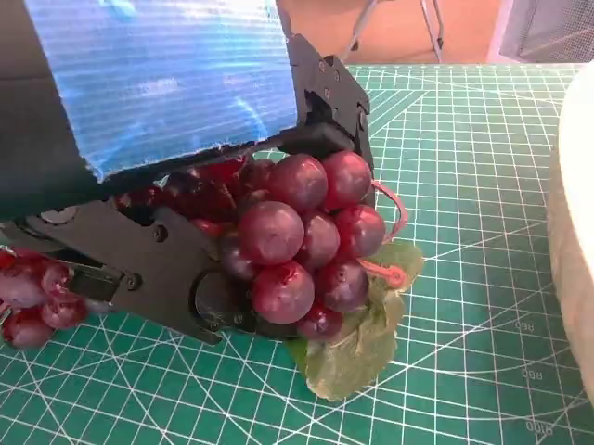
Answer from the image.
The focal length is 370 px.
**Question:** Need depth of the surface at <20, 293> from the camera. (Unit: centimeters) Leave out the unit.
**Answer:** 13.5

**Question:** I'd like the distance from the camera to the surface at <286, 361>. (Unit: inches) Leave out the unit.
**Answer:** 5.4

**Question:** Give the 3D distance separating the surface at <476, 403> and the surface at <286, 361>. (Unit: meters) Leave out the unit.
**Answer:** 0.066

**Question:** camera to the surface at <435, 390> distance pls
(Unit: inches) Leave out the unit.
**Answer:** 4.9

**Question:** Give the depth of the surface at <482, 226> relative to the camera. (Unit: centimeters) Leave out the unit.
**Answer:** 17.1

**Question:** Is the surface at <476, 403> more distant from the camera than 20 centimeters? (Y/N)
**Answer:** N

